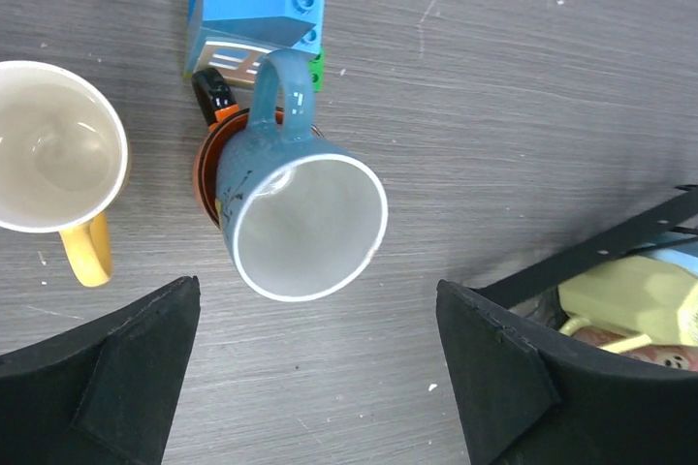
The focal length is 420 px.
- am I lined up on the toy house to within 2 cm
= Nope
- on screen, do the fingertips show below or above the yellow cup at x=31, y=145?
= Below
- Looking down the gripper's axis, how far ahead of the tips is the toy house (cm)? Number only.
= 12.6
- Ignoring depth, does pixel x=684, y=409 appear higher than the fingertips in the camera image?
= Nope
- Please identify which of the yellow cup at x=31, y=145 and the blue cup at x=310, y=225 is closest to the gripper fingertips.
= blue cup
